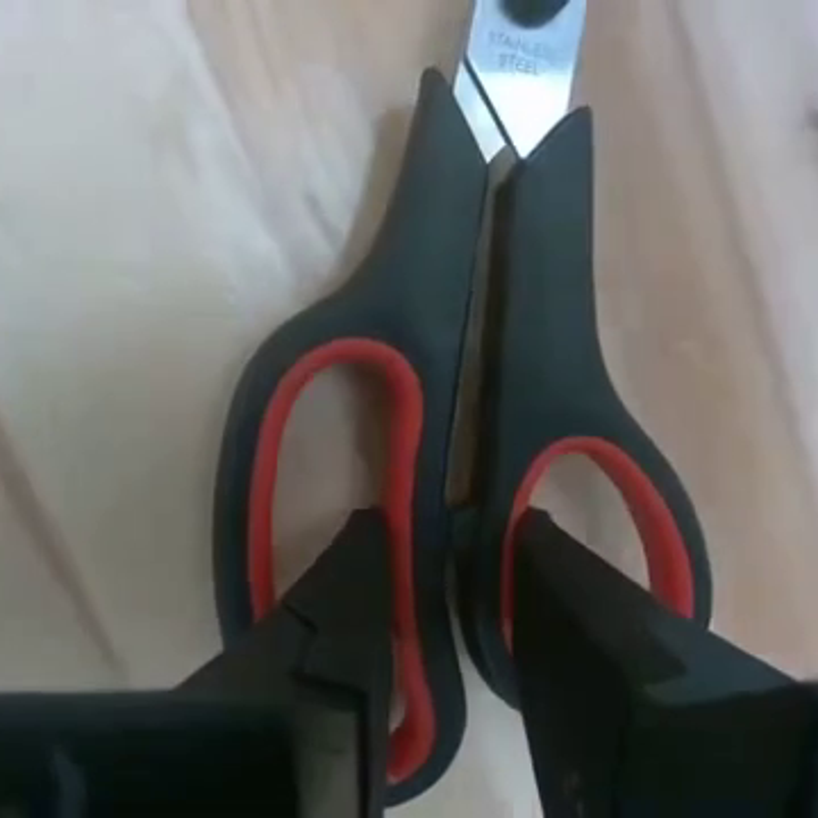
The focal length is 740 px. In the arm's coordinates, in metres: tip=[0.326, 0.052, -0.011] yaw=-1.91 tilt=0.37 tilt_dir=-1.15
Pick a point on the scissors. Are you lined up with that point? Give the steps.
Scissors: pixel (462, 432)
Where the gripper would land: (442, 536)
Gap right in the picture ≈ 0.002 m
Gap up in the picture ≈ 0.016 m
Picture right, in the arm's axes = (cos(yaw), sin(yaw)) = (cos(-1.91), sin(-1.91)) = (-0.333, -0.943)
Picture up, in the arm's axes = (-sin(yaw), cos(yaw)) = (0.943, -0.333)
Move = gap right × picture right + gap up × picture up = 0.002 × (-0.333, -0.943) + 0.016 × (0.943, -0.333) = (0.014, -0.007) m
Goal = tip + move = (0.326, 0.052) + (0.014, -0.007) = (0.340, 0.045) m
Length of the move = √(0.014² + (-0.007)²) = 0.016 m
Lined up (within 0.02 m)? 0.016 < 0.02, so yes
